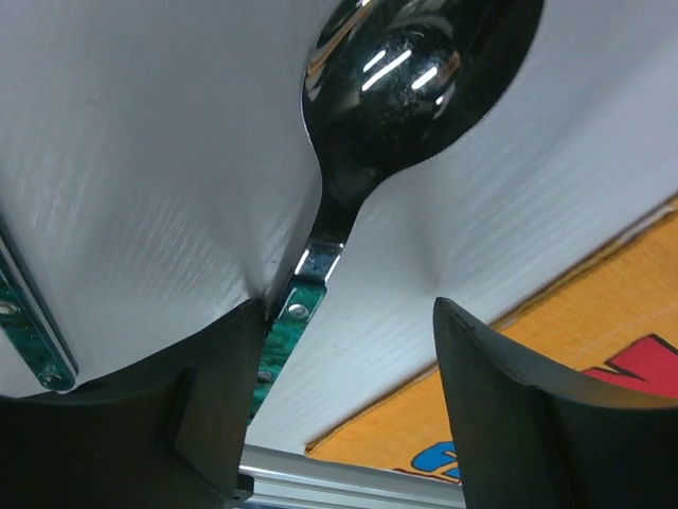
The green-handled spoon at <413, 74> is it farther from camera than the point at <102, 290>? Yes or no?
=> no
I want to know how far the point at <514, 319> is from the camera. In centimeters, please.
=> 16.4 cm
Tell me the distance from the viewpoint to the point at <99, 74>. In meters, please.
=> 0.092 m
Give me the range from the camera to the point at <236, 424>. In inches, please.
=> 4.5 in
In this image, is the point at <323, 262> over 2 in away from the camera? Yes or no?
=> yes
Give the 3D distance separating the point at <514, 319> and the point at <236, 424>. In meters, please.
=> 0.111 m
